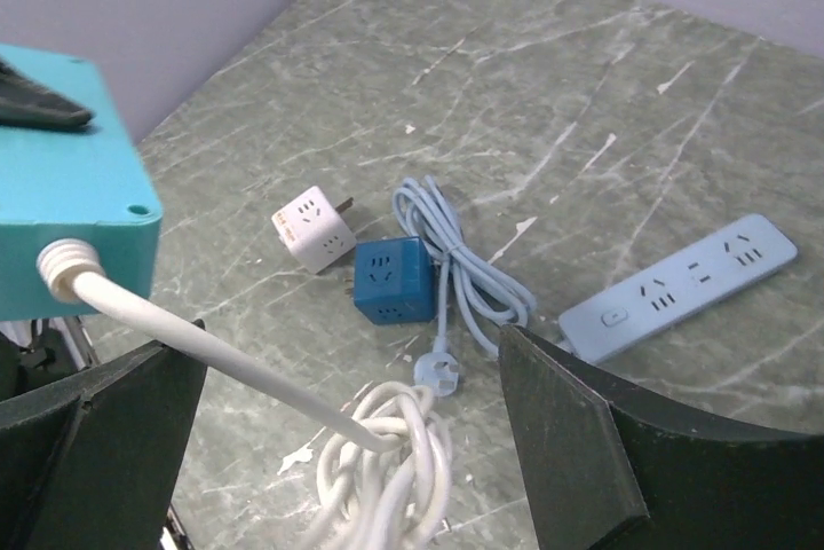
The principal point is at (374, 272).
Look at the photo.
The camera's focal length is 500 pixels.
State the position of the blue casing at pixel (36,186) relative to the fingertips of the gripper as x, y, z values in cm, with the camera axes being x right, y down, z forward.
Answer:
(-8.8, -4.3, -1.3)
vector from the fingertips to the pale blue power strip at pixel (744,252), camera axes (x right, y down, z forward), in cm?
Answer:
(28.4, -3.4, 22.1)
